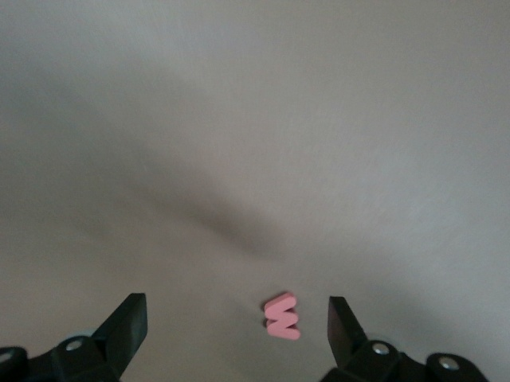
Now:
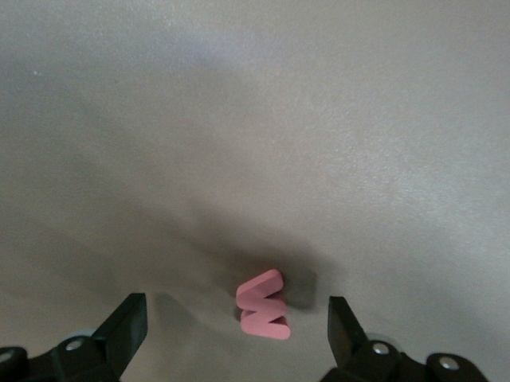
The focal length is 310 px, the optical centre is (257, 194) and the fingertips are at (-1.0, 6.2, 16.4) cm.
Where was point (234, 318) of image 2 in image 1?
[262, 325]
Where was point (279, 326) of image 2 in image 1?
[292, 330]
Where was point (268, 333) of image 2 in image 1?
[285, 335]
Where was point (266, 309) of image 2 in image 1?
[284, 319]
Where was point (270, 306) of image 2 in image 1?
[287, 316]
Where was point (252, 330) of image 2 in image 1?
[274, 333]
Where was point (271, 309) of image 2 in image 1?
[288, 319]
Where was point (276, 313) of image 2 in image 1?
[291, 321]
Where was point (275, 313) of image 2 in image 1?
[290, 321]
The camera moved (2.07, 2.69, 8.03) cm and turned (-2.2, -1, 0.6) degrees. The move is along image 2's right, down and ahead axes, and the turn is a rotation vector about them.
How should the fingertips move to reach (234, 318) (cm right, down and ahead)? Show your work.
In image 1: (262, 325)
Lens distortion: small
Without the rotation = (262, 325) rotated by (2.2, 1, -0.6) degrees = (269, 311)
Disparity in x = 269 - 234 = 35 px
Pixels from centre = 269 - 257 = 12 px
Depth = (focal length * move right - pixels from centre * move ahead) / disparity = (310 * 2.07 - 12 * 8.03) / 35 = (641.7 - 96.36) / 35 = 545.34 / 35 = 15.6 cm
Right of the camera = (x - centre x) * depth / focal length = (234 - 257) * 15.6 / 310 = -1.2 cm
Down from the camera = (y - centre y) * depth / focal length = (318 - 194) * 15.6 / 310 = 6.2 cm
Offset = (right, down, depth) - fingertips = (-1.2, 6.2, 15.6) - (-1.0, 6.2, 16.4) = (-0.2, 0.0, -0.8) cm
Between the fingers? yes
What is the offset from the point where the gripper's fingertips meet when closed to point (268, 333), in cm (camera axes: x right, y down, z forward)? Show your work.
In image 1: (285, 335)
Lens distortion: small
Without the rotation = (285, 335) rotated by (2.2, 1, -0.6) degrees = (291, 321)
Disparity in x = 291 - 268 = 23 px
Pixels from centre = 291 - 257 = 34 px
Depth = (focal length * move right - pixels from centre * move ahead) / disparity = (310 * 2.07 - 34 * 8.03) / 23 = (641.7 - 273.02) / 23 = 368.68 / 23 = 16.0 cm
Right of the camera = (x - centre x) * depth / focal length = (268 - 257) * 16.0 / 310 = 0.6 cm
Down from the camera = (y - centre y) * depth / focal length = (333 - 194) * 16.0 / 310 = 7.2 cm
Offset = (right, down, depth) - fingertips = (0.6, 7.2, 16.0) - (-1.0, 6.2, 16.4) = (1.6, 1.0, -0.4) cm
Between the fingers? maybe
